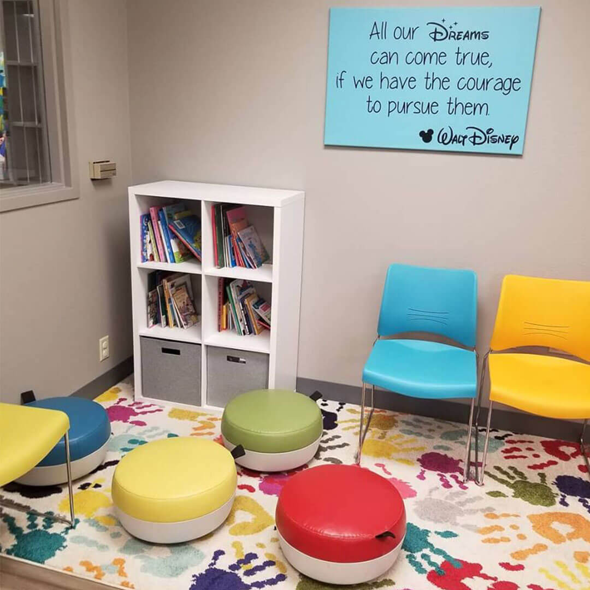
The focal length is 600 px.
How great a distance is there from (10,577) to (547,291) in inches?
91.0

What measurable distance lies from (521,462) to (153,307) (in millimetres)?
1887

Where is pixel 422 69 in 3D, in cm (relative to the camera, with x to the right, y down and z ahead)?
(56, -99, 262)

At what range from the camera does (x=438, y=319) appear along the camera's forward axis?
2748 millimetres

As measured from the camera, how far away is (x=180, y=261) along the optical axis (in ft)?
9.65

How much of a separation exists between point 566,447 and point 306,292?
1.43 meters

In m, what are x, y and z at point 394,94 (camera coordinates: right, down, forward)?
(0.45, -0.90, 2.69)

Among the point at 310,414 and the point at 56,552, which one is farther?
the point at 310,414

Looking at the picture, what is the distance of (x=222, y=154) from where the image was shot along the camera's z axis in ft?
9.90

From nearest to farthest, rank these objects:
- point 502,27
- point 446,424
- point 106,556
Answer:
point 106,556 < point 502,27 < point 446,424

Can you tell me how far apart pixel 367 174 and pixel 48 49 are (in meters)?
1.52

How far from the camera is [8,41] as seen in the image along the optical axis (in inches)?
97.2

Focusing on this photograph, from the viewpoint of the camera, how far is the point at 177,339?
292 centimetres

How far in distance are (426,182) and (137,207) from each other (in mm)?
1362

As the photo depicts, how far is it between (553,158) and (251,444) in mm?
1764

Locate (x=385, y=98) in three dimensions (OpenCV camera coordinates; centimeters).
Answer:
(41, -89, 270)

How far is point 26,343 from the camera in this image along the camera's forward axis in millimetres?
2562

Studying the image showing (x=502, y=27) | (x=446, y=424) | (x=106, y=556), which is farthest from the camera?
(x=446, y=424)

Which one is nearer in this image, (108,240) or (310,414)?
(310,414)

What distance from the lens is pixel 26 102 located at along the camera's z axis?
260 cm

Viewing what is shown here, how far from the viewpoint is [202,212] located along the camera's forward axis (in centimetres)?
272

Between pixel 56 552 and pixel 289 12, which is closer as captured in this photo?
pixel 56 552

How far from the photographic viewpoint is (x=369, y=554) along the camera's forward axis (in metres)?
1.81
